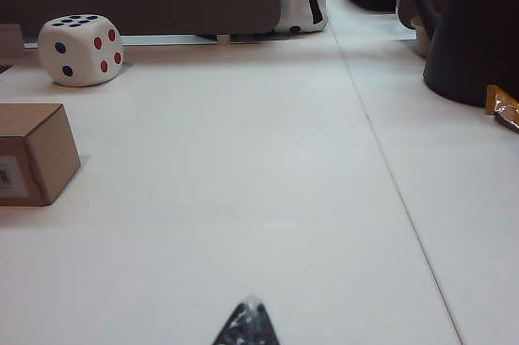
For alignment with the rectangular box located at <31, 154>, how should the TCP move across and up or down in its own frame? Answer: left by 8.0 inches; down by 4.3 inches
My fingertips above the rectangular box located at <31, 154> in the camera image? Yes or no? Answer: no
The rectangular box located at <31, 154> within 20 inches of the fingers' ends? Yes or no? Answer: yes
